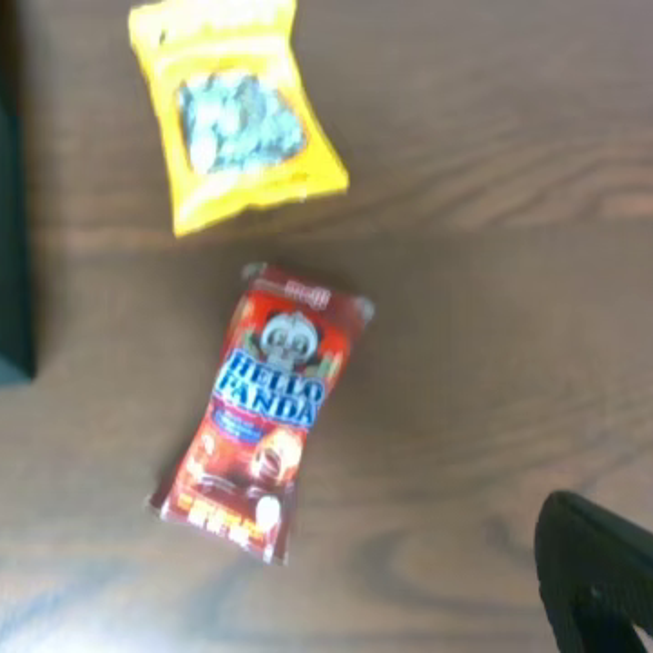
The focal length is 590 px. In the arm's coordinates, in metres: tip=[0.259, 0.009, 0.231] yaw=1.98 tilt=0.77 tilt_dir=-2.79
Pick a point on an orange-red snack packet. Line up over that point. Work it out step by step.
Orange-red snack packet: pixel (298, 320)
Spot straight below the gripper: (219, 534)
Gap right in the image ≈ 0.039 m
Gap up in the image ≈ 0.107 m
Image right, in the arm's axes = (cos(yaw), sin(yaw)) = (cos(1.98), sin(1.98)) = (-0.398, 0.917)
Image up, in the arm's axes = (-sin(yaw), cos(yaw)) = (-0.917, -0.398)
Move = gap right · image right + gap up · image up = 0.039 · (-0.398, 0.917) + 0.107 · (-0.917, -0.398) = (-0.114, -0.007) m
Target = tip + move = (0.259, 0.009) + (-0.114, -0.007) = (0.145, 0.002) m
Distance to move = √((-0.114)² + (-0.007)²) = 0.114 m
Lined up before the move (within 0.02 m)? 0.114 ≥ 0.02, so no
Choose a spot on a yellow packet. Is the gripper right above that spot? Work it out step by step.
Yellow packet: pixel (251, 155)
Spot straight below the gripper: (219, 534)
Gap right in the image ≈ 0.015 m
Gap up in the image ≈ 0.221 m
Image right, in the arm's axes = (cos(yaw), sin(yaw)) = (cos(1.98), sin(1.98)) = (-0.398, 0.917)
Image up, in the arm's axes = (-sin(yaw), cos(yaw)) = (-0.917, -0.398)
Move = gap right · image right + gap up · image up = 0.015 · (-0.398, 0.917) + 0.221 · (-0.917, -0.398) = (-0.209, -0.074) m
Target = tip + move = (0.259, 0.009) + (-0.209, -0.074) = (0.050, -0.065) m
Distance to move = √((-0.209)² + (-0.074)²) = 0.222 m
Lined up (within 0.02 m)? 0.222 ≥ 0.02, so no
